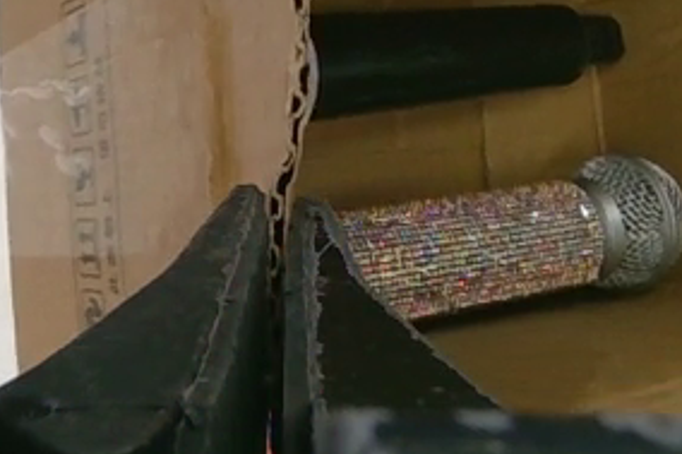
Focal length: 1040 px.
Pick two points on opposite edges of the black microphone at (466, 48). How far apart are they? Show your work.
Actual size: about 2.9 cm
Endpoints: (465, 10), (468, 97)
Size in the image = sqrt((468 - 465)^2 + (97 - 10)^2) = 87 px
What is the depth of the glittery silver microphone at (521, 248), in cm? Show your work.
Actual size: about 3.4 cm
Endpoints: (509, 191), (532, 297)
Size in the image = sqrt((532 - 509)^2 + (297 - 191)^2) = 108 px
Distance = focal length * actual size / size in the image = 1040 * 3.4 / 108 = 32.7 cm
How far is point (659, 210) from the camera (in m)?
0.349
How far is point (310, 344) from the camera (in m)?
0.089
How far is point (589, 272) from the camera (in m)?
0.337
